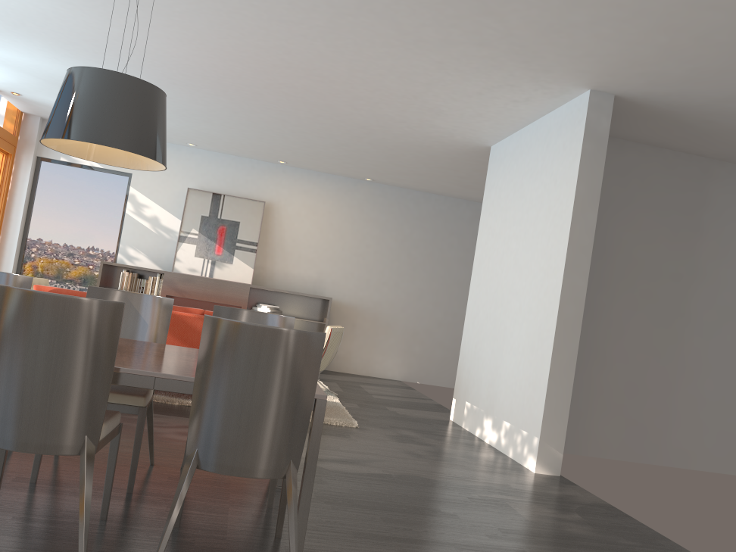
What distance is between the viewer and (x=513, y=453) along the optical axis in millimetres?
5803

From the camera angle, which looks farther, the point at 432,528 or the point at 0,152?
the point at 0,152

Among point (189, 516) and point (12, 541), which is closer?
point (12, 541)

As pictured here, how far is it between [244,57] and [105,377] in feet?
14.0

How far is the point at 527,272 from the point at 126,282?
6.08m

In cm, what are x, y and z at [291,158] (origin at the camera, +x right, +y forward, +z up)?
(-115, 1016, 178)

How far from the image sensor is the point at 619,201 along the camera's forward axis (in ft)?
21.9

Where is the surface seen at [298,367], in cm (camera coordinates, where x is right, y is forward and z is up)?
(-26, 254, -35)

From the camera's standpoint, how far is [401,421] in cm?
689

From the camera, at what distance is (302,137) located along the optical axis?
343 inches

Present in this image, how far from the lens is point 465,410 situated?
23.4 ft

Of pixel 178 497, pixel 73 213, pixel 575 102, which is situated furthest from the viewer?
pixel 73 213

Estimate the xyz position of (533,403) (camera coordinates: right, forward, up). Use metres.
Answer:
(1.37, 5.59, -1.06)

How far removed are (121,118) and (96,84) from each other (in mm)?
182

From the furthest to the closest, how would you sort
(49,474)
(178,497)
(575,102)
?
(575,102)
(49,474)
(178,497)

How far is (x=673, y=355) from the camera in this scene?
6764 mm

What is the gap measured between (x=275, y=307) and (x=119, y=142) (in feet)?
24.1

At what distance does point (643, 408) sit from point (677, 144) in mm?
2621

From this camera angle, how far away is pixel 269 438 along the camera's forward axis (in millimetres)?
2531

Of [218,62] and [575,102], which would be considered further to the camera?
[218,62]

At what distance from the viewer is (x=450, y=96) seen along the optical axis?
20.4 ft

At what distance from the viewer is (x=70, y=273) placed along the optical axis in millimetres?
10226

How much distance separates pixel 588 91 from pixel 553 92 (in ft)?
1.01
